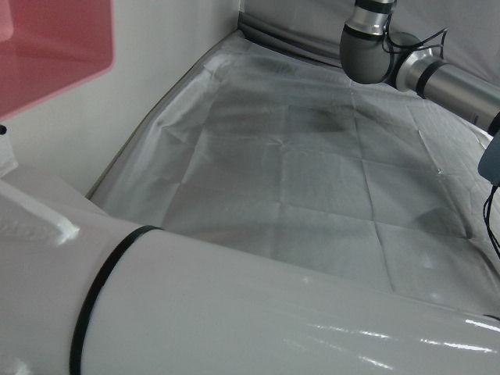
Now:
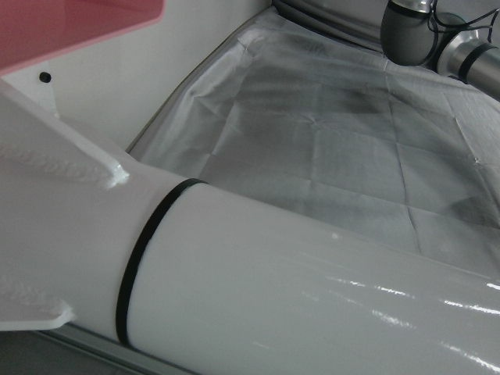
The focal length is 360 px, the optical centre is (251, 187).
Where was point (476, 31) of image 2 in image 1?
[429, 49]
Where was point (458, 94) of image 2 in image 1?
[421, 106]
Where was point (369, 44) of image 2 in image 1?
[335, 62]
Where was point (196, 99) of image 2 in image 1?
[164, 129]
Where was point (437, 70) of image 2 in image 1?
[396, 87]
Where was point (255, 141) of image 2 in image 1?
[224, 167]
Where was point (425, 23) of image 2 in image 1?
[380, 45]
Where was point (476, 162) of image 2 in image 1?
[439, 173]
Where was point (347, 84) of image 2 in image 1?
[313, 104]
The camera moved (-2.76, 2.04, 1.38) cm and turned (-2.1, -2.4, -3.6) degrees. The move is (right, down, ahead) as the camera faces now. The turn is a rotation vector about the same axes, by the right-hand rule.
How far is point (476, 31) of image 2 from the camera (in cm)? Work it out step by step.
Same point in image 1: (429, 49)
Lens distortion: small
With the camera's turn undone = (429, 49) rotated by (2.1, 2.4, 3.6) degrees = (460, 43)
Shift in x = 460 - 476 = -16 px
Pixels from centre = 460 - 251 = 209 px
Depth = (focal length * move right - pixels from centre * move ahead) / shift = (360 * (-2.76) - 209 * 1.38) / (-16) = (-993.6 - 288.42) / (-16) = -1282.02 / (-16) = 80.1 cm
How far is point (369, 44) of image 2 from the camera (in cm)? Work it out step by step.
Same point in image 1: (335, 62)
Lens distortion: small
With the camera's turn undone = (335, 62) rotated by (2.1, 2.4, 3.6) degrees = (361, 52)
Shift in x = 361 - 369 = -8 px, too small to triangulate
Estimated depth ~ 123.0 cm
